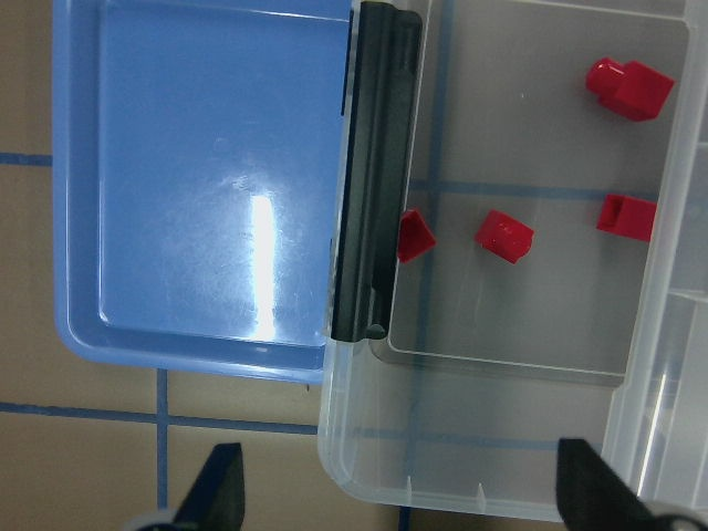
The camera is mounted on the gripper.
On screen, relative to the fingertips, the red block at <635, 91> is higher.
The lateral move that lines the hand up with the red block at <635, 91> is 7.8 inches to the right.
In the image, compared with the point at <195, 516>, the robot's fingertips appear higher.
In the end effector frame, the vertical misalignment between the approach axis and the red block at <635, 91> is 6.5 inches up.
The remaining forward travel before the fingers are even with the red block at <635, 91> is 9.9 inches.
